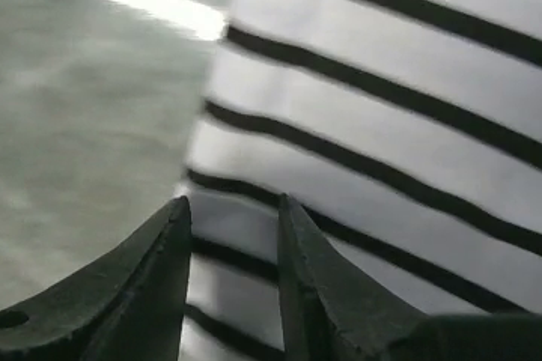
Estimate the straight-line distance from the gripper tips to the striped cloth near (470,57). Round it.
About 7 centimeters.
